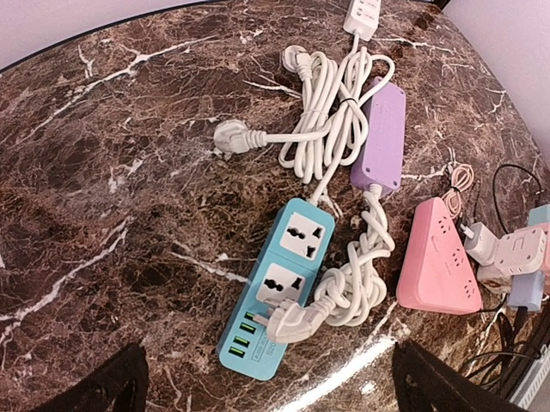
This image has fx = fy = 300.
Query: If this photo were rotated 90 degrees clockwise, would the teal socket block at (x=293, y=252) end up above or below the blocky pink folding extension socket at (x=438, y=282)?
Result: above
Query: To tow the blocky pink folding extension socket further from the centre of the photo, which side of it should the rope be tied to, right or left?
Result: right
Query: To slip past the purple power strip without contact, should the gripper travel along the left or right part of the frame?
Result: left
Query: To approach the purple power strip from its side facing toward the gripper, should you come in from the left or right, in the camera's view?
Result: left
